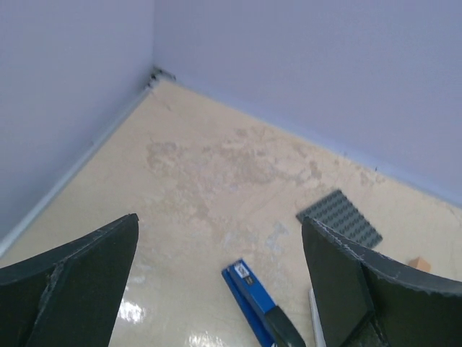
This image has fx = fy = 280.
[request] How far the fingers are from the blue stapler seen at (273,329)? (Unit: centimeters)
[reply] Looks like 26.7cm.
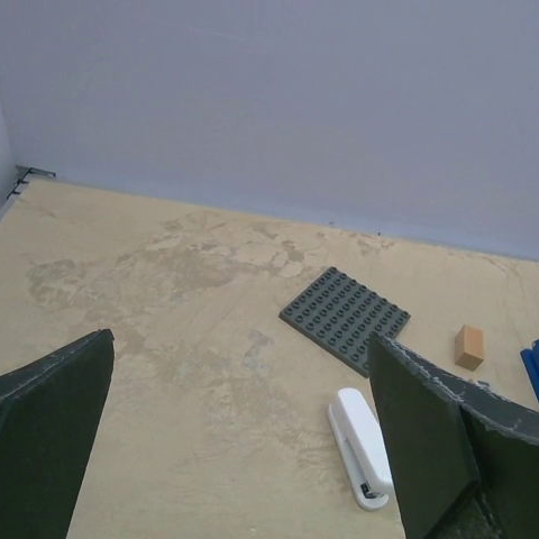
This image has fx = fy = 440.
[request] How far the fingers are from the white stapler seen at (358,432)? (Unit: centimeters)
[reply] Looks like 29.1cm.
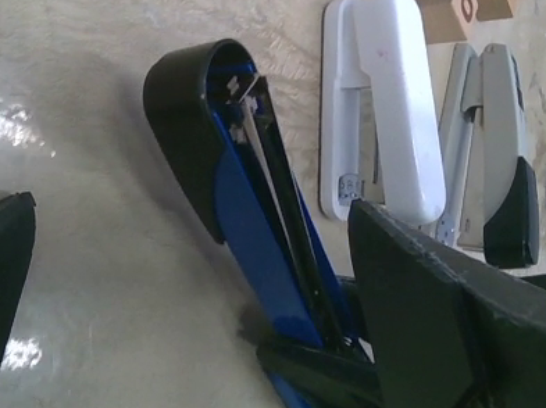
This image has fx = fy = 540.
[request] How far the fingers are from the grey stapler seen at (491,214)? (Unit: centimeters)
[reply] Looks like 24.0cm.
